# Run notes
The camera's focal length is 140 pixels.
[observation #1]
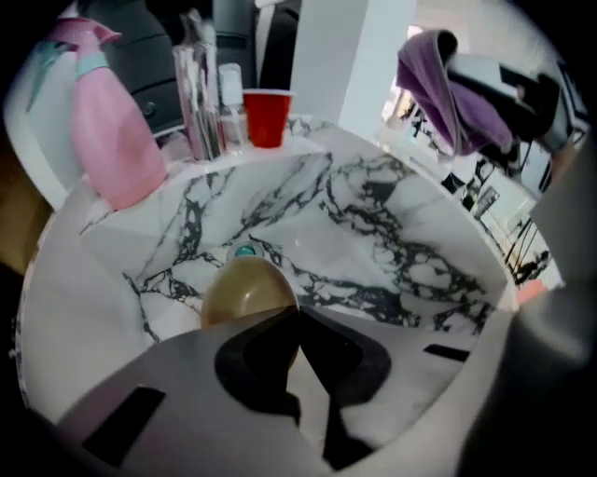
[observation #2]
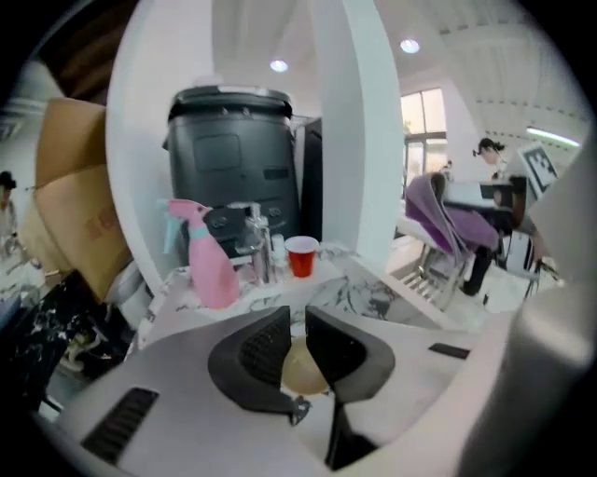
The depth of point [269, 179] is 21.0 inches.
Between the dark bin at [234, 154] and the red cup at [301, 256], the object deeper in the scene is the dark bin.
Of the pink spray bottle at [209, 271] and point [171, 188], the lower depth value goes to the pink spray bottle at [209, 271].
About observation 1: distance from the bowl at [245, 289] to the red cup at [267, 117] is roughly 8.2 inches
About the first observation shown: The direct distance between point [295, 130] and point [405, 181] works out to 8.2 inches.
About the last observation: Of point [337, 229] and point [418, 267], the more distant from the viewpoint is point [418, 267].
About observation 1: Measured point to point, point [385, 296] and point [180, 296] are 12.9 inches apart.
